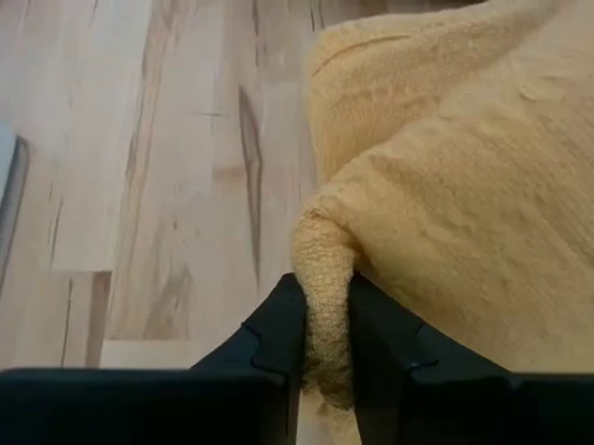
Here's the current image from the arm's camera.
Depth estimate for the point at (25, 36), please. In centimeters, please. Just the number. 24.1
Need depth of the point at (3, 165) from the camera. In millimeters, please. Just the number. 195
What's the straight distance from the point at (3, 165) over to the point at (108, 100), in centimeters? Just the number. 6.2
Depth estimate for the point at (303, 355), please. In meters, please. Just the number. 0.085
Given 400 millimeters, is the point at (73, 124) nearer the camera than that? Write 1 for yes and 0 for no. 1
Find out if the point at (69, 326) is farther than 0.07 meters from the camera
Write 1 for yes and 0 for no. 1
